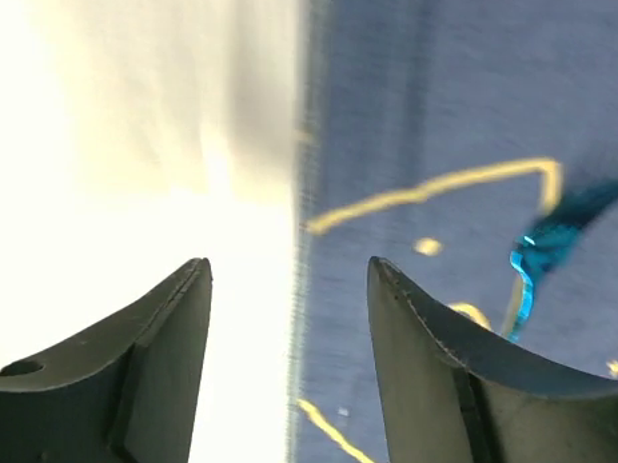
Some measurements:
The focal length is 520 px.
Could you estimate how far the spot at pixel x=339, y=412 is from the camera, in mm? 237 mm
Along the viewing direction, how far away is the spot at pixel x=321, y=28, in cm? 13.6 cm
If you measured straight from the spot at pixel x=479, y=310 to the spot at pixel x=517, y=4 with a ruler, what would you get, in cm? 11.7 cm
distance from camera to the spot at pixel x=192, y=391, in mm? 124 mm
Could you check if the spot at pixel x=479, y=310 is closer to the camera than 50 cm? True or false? true
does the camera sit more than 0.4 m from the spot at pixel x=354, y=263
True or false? false
